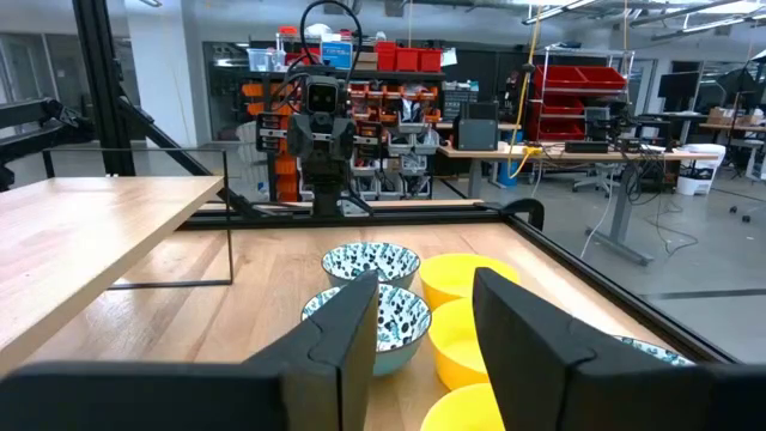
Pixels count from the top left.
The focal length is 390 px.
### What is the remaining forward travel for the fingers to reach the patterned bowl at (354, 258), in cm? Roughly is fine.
37 centimeters.

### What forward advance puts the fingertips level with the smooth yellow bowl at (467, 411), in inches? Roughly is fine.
5 inches.

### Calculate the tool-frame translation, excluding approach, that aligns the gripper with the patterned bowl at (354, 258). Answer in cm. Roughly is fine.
Left 5 centimeters, down 18 centimeters.

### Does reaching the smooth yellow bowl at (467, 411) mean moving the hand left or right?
Right.

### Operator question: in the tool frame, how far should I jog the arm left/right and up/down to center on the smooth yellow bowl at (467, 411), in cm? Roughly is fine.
Right 5 centimeters, down 19 centimeters.

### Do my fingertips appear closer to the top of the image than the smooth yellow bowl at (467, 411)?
Yes.

